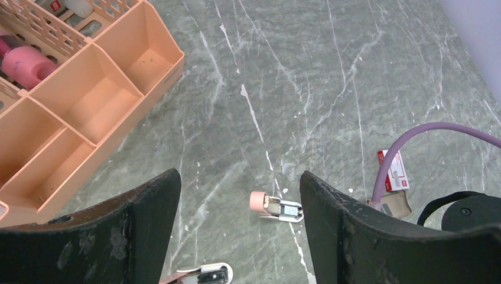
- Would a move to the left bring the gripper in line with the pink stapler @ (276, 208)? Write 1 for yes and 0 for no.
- 0
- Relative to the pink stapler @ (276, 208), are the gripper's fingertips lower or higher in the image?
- The gripper's fingertips are higher in the image.
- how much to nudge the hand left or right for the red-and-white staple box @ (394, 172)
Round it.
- Estimate: 24 cm to the right.
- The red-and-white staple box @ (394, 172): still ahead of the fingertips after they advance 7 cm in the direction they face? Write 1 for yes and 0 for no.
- 1
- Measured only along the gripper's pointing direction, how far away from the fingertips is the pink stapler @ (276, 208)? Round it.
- Close to 7 cm.
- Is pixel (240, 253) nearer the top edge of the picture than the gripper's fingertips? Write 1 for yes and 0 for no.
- 0.
